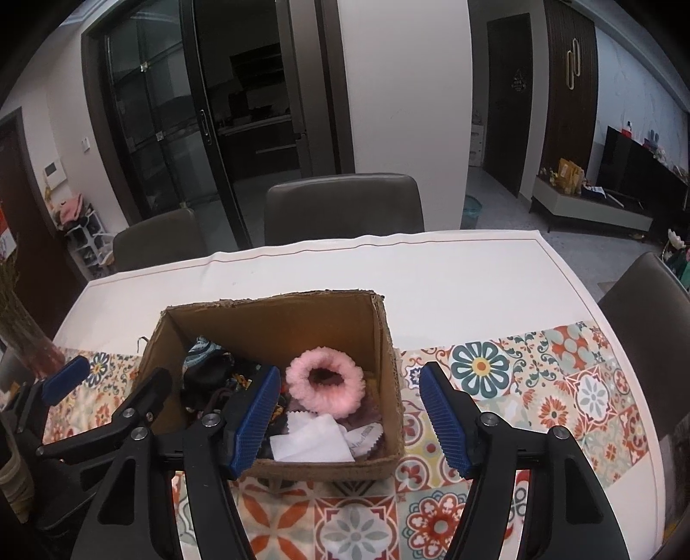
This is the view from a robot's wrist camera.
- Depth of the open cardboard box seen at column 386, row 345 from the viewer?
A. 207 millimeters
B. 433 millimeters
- A
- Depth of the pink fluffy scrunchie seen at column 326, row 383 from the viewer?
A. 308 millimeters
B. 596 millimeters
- A
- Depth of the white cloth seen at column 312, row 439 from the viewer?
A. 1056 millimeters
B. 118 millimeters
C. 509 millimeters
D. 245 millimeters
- D
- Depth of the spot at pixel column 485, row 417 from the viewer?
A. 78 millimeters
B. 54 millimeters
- A
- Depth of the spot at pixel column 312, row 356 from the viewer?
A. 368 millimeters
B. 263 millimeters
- B
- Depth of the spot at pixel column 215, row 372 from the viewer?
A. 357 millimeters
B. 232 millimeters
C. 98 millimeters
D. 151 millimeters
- B
